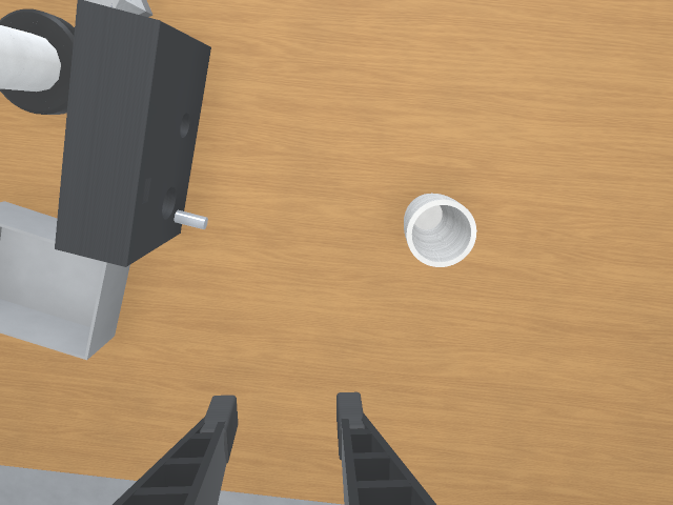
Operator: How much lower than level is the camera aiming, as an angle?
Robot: around 75°
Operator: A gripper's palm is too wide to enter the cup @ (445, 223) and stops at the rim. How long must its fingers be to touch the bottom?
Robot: around 3.3 inches
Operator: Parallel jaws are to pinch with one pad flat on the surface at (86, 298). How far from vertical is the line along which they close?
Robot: around 0°
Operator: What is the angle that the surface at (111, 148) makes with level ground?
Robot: around 0°
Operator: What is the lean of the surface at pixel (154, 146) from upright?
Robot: around 0°
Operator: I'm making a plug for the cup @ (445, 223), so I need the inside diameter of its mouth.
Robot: around 1.9 inches
